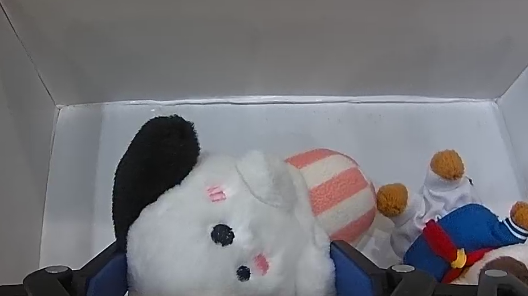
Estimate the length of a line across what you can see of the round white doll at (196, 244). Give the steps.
True span ≈ 7.4 cm
Opposite edges: (115, 226), (333, 275)
Apparent span = √((333 − 115)² + (275 − 226)²) = 223 px
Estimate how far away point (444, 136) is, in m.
0.237
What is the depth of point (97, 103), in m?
0.238
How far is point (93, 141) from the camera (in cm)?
22.9
